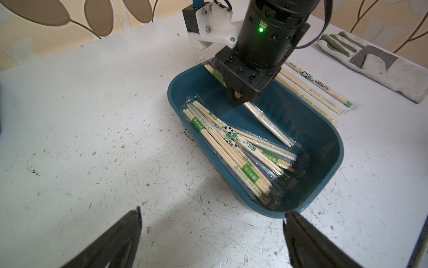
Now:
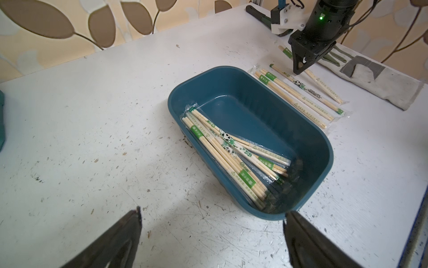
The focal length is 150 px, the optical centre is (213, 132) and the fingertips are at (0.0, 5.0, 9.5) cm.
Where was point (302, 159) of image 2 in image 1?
[309, 154]
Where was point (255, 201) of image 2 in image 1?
[259, 197]
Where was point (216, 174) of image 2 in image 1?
[218, 168]
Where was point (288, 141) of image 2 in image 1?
[293, 135]
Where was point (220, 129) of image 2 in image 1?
[223, 121]
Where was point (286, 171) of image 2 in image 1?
[292, 166]
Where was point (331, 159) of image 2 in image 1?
[341, 154]
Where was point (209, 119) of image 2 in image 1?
[211, 111]
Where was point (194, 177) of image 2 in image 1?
[195, 172]
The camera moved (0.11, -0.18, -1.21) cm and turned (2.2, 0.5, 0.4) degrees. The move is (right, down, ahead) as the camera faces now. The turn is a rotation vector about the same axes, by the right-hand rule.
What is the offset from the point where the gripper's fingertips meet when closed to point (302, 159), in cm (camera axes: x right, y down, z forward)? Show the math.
Match in image 1: (309, 154)
Lens distortion: small
Corrected for the turn = (309, 154) rotated by (-2.2, -0.5, -0.4) degrees = (308, 159)
Parallax in x = 308 − 302 = 6 px, too small to triangulate
Depth by eye ≈ 25.2 cm
Right of the camera ≈ 15.1 cm
Down from the camera ≈ 4.2 cm
Offset = (right, down, depth) − fingertips = (15.1, 4.2, 25.2) − (0.0, 5.0, 9.5) = (15.1, -0.8, 15.7) cm
Between the fingers? no
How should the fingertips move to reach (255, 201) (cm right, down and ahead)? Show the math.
Match in image 1: (259, 197)
Lens distortion: small
Corrected for the turn = (259, 197) rotated by (-2.2, -0.5, -0.4) degrees = (259, 203)
Parallax in x = 259 − 255 = 4 px, too small to triangulate
Depth by eye ≈ 21.9 cm
Right of the camera ≈ 6.2 cm
Down from the camera ≈ 9.4 cm
Offset = (right, down, depth) − fingertips = (6.2, 9.4, 21.9) − (0.0, 5.0, 9.5) = (6.2, 4.4, 12.4) cm
Between the fingers? no
